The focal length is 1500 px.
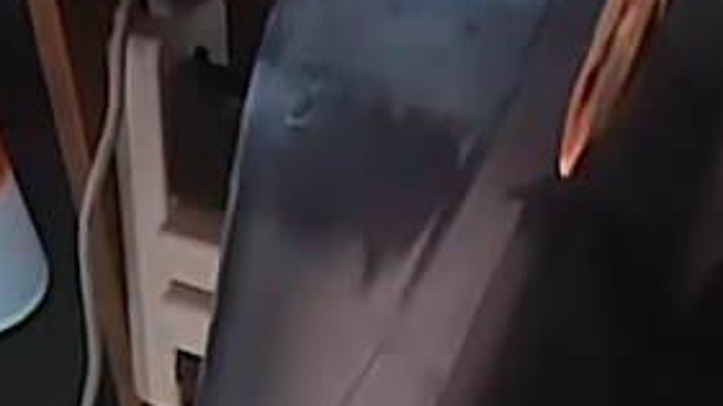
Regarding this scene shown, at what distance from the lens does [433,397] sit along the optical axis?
233 millimetres

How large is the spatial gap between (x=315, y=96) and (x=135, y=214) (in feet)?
1.69

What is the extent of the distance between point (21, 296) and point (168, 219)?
0.08 meters

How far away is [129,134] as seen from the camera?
2.364ft

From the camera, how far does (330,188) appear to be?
23.5 centimetres

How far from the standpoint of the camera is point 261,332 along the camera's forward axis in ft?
0.79

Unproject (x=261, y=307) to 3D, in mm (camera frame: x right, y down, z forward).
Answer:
(-16, 17, 242)

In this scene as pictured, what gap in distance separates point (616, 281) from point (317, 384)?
0.05 m

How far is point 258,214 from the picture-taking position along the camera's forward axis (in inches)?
9.63

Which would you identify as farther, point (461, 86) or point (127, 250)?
point (127, 250)

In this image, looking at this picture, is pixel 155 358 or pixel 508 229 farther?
pixel 155 358

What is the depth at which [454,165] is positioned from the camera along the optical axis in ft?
0.74

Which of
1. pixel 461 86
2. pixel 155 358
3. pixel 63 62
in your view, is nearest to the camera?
pixel 461 86

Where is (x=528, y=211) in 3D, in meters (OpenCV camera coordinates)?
(0.025, 0.001, 0.224)

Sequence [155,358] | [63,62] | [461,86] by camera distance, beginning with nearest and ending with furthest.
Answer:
[461,86] < [63,62] < [155,358]

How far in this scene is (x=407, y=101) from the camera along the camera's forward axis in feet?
0.75

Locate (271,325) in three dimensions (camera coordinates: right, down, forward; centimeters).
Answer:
(-1.4, 2.0, 24.0)

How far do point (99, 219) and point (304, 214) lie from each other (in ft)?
1.71

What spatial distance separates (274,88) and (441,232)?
0.04m

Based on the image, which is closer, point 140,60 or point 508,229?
point 508,229

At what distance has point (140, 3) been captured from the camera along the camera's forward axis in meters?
0.72

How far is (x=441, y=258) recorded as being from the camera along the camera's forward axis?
0.747ft
